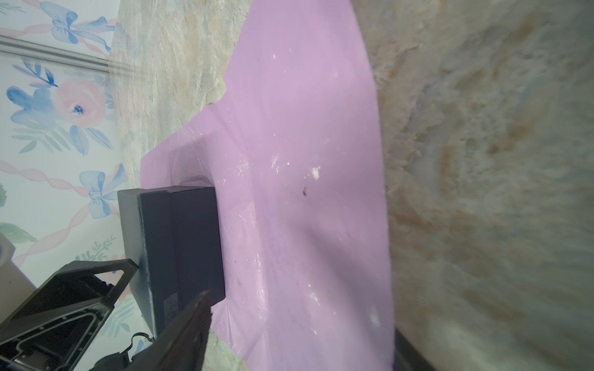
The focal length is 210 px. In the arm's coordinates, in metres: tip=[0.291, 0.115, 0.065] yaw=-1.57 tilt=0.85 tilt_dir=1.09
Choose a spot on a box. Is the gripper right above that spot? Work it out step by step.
Box: pixel (170, 218)
Where the gripper would land: (337, 263)
Gap right in the image ~ -0.150 m
Gap up in the image ~ 0.009 m
Image right, in the arm's axes = (cos(yaw), sin(yaw)) = (cos(-1.57), sin(-1.57)) = (0.001, -1.000)
Image up, in the arm's axes = (-sin(yaw), cos(yaw)) = (1.000, 0.001)
Move = gap right * image right + gap up * image up = -0.150 * (0.001, -1.000) + 0.009 * (1.000, 0.001) = (0.009, 0.150) m
New position = tip + move = (0.291, 0.115) + (0.009, 0.150) = (0.300, 0.265) m
Length of the move = sqrt(0.009**2 + 0.150**2) = 0.150 m
Lined up (within 0.02 m)? 0.150 >= 0.02, so no
